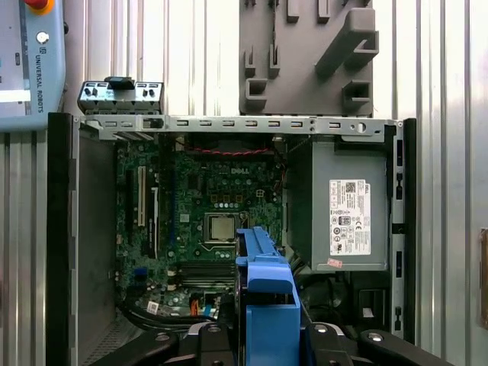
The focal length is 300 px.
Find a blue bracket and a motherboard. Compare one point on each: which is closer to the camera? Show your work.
Blue bracket: pixel (271, 324), depth: about 11.1 cm
Motherboard: pixel (185, 198), depth: about 44.1 cm
Comparison: 11.1 < 44.1
Answer: blue bracket
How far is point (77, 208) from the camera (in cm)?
28.9
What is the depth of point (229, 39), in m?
0.462
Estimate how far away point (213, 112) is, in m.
0.460
